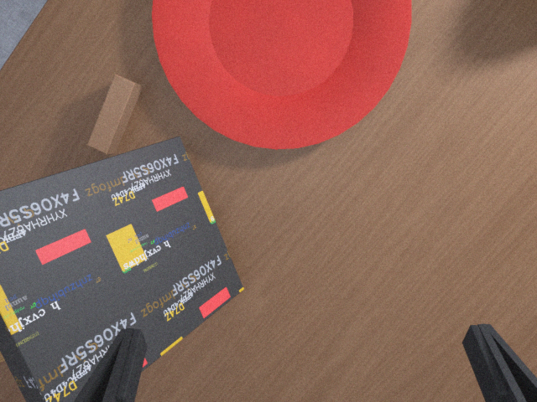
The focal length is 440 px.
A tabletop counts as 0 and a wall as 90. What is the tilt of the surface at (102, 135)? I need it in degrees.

0

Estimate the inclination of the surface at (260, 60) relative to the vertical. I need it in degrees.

90

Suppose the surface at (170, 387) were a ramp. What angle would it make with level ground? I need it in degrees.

0

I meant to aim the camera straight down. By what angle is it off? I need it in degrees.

9

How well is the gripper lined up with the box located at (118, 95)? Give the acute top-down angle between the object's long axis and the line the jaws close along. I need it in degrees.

64

